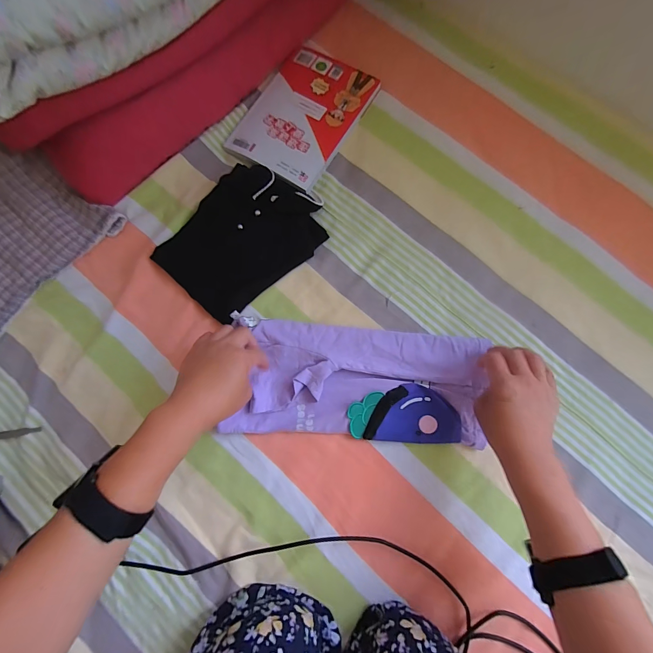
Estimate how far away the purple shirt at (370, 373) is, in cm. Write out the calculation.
Endpoints: (217, 427), (487, 444)
Actual span: about 38.7 cm
Span in the image = sqrt((487 - 217)^2 + (444 - 427)^2) = 271 px
Focal length: about 320 px
Depth = focal length * actual span / span in the image = 320 * 38.7 / 271 = 45.7 cm
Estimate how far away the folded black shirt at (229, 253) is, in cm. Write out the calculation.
Endpoints: (293, 186), (190, 297)
Actual span: about 23.4 cm
Span in the image = sqrt((293 - 190)^2 + (297 - 186)^2) = 151 px
Depth = focal length * actual span / span in the image = 320 * 23.4 / 151 = 49.6 cm
